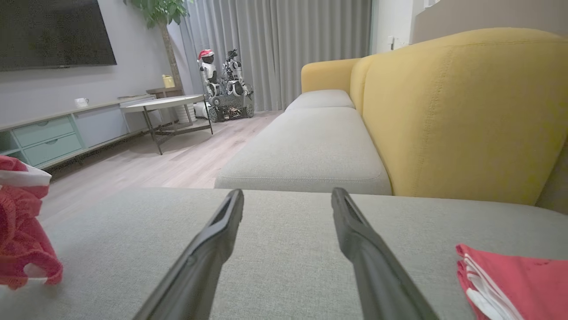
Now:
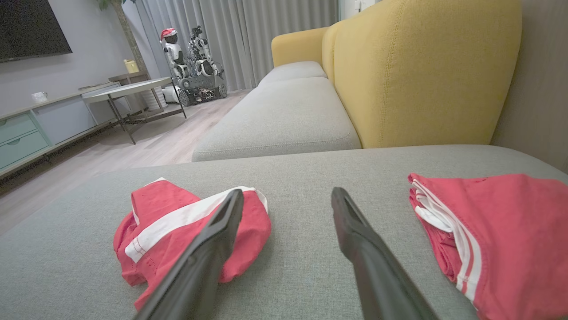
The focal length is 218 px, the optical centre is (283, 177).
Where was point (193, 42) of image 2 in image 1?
[228, 63]
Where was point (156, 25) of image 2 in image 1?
[196, 45]
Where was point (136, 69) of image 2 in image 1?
[172, 84]
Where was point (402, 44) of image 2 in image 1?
[448, 92]
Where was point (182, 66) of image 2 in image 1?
[214, 85]
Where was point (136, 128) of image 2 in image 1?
[164, 139]
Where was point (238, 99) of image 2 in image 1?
[264, 120]
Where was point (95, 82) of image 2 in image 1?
[133, 93]
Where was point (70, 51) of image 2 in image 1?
[115, 63]
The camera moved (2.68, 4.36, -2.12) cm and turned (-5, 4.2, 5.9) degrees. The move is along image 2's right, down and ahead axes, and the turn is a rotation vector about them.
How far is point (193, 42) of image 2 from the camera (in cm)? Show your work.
Same point in image 1: (228, 63)
Lens distortion: small
Without the rotation = (228, 63) rotated by (5, -4.2, -5.9) degrees = (194, 42)
Shift in x = 194 - 193 = 1 px, too small to triangulate
Estimated depth ~ 312.7 cm
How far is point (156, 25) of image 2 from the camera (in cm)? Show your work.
Same point in image 1: (196, 45)
Lens distortion: small
Without the rotation = (196, 45) rotated by (5, -4.2, -5.9) degrees = (155, 24)
Shift in x = 155 - 156 = -1 px, too small to triangulate
Estimated depth ~ 339.2 cm
